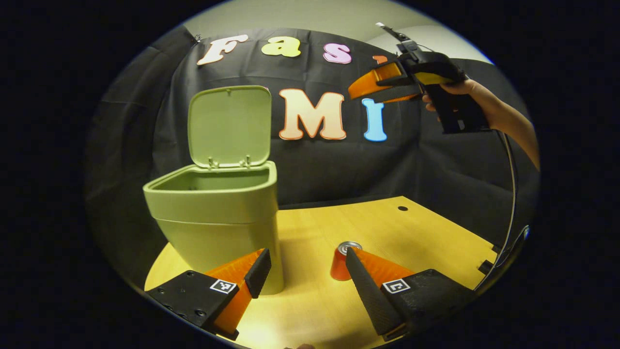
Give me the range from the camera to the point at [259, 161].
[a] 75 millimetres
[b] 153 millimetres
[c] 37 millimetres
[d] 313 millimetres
d
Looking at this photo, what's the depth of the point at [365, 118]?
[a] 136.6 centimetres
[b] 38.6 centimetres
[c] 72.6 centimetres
c
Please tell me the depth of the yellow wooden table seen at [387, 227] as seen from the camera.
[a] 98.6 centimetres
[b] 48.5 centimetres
b
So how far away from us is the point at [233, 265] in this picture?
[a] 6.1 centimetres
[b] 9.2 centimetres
b
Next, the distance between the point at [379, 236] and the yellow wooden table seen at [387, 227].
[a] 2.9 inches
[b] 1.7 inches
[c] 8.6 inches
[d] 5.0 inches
a
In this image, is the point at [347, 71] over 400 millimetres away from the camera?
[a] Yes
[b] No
a
